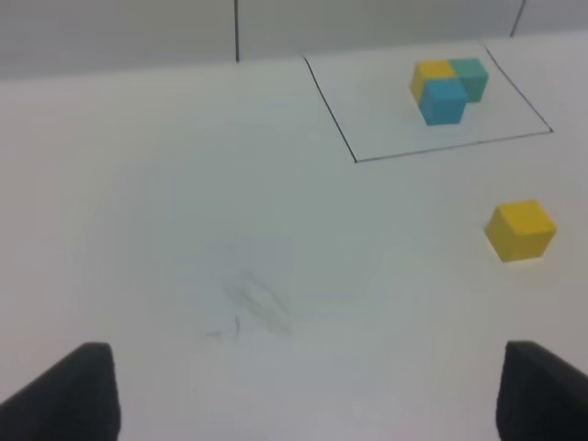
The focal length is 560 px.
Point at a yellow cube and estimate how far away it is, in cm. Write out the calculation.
Location: (519, 229)
Opposite edges: (516, 202), (524, 258)
Size in pixels = sqrt((524 - 516)**2 + (258 - 202)**2) = 57 px
Physical size ~ 5.2 cm
Depth = focal length * physical size / size in pixels = 560 * 5.2 / 57 = 51.1 cm
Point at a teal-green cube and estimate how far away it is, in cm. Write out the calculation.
Location: (470, 71)
Opposite edges: (464, 59), (481, 96)
Size in pixels = sqrt((481 - 464)**2 + (96 - 59)**2) = 41 px
Physical size ~ 4.9 cm
Depth = focal length * physical size / size in pixels = 560 * 4.9 / 41 = 66.9 cm
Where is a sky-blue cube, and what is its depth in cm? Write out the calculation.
Location: (444, 100)
Opposite edges: (420, 103), (465, 100)
Size in pixels = sqrt((465 - 420)**2 + (103 - 100)**2) = 45 px
Physical size ~ 5.3 cm
Depth = focal length * physical size / size in pixels = 560 * 5.3 / 45 = 66.0 cm
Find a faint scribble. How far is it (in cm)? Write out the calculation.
Location: (245, 289)
Opposite edges: (233, 279), (291, 327)
Size in pixels = sqrt((291 - 233)**2 + (327 - 279)**2) = 75 px
Physical size ~ 6.8 cm
Depth = focal length * physical size / size in pixels = 560 * 6.8 / 75 = 50.8 cm
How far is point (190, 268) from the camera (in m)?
0.497
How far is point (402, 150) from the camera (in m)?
0.616
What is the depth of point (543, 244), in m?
0.506
